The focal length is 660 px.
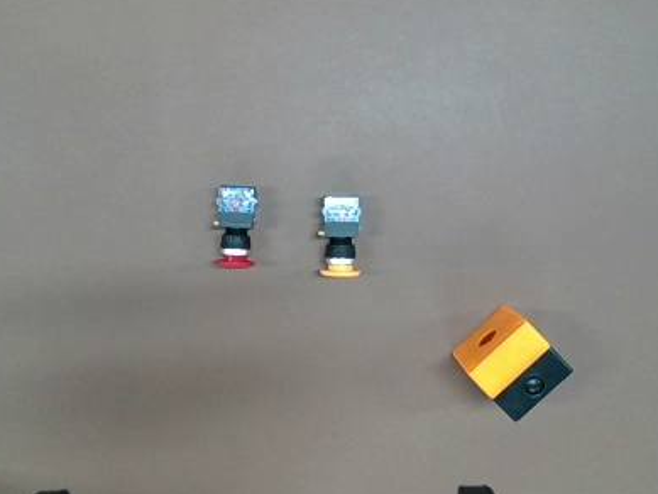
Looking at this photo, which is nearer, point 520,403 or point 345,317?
point 520,403

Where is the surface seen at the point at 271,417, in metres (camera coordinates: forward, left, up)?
(0.668, 0.059, -0.175)

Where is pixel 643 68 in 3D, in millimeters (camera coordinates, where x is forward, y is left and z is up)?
(635, -300, 170)

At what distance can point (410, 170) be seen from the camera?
25.30 inches

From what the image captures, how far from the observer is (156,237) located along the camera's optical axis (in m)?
0.644

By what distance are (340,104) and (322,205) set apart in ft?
0.330

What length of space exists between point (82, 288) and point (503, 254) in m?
0.422

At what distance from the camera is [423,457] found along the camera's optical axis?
676 mm

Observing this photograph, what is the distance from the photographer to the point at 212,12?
0.620 metres

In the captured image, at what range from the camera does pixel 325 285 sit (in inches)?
25.75

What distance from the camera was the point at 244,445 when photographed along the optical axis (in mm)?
670

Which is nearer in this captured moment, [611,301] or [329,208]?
[329,208]

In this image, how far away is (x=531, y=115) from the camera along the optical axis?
639mm

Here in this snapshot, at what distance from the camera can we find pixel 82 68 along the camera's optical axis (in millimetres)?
624

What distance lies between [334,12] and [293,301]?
0.281m

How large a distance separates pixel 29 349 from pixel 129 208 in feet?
0.587

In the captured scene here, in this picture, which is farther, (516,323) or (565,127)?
(565,127)
